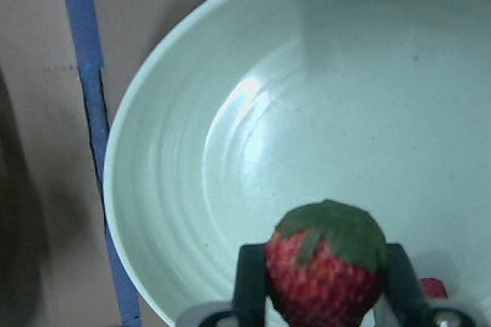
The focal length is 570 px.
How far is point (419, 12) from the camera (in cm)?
17.7
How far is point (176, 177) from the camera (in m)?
0.213
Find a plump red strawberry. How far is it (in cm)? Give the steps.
Position in the image: (325, 253)
Endpoints: (286, 320), (363, 211)
Apparent size = √((363 - 286)² + (320 - 211)²) = 133 px
Actual size ≈ 3.3 cm
Distance = focal length · actual size / apparent size = 570 · 3.3 / 133 = 14.1 cm
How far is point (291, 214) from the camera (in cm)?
14.9
